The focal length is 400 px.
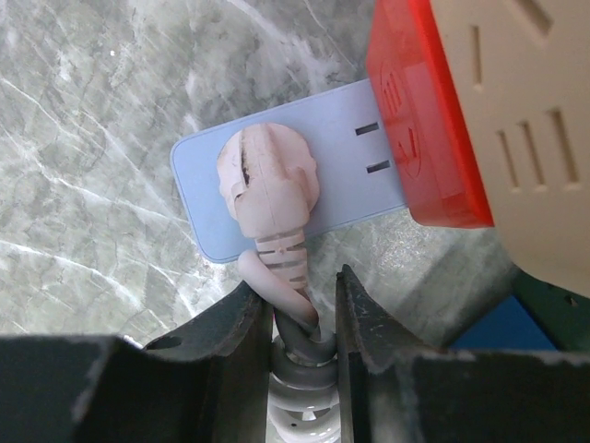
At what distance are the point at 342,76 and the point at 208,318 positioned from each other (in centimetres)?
10.3

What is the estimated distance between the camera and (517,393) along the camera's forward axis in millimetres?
30

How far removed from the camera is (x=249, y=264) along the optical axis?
0.12m

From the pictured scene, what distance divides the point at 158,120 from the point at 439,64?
4.36 inches

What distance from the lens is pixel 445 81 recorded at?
0.263 ft

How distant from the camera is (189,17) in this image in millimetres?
144

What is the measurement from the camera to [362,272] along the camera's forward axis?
0.575ft

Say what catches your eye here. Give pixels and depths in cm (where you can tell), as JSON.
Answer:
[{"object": "pink plug", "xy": [266, 180], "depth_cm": 11.8}, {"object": "light blue power strip", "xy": [341, 175], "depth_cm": 16.0}, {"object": "beige cube", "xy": [582, 137]}, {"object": "red cube socket", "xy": [425, 120], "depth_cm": 9.4}]

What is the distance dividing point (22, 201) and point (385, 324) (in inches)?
5.99

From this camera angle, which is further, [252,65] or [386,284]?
[386,284]

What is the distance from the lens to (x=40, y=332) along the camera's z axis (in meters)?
0.18

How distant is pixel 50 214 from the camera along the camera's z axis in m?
0.17

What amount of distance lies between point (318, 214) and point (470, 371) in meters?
0.13

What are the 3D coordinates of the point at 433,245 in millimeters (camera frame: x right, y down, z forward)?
(61, 10, 171)

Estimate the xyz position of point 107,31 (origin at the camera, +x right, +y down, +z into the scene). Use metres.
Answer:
(-0.066, -0.067, 0.146)

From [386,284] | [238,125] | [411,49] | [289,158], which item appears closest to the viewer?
[411,49]

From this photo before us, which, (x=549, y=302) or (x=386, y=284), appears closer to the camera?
(x=549, y=302)

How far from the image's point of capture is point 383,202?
0.536 ft
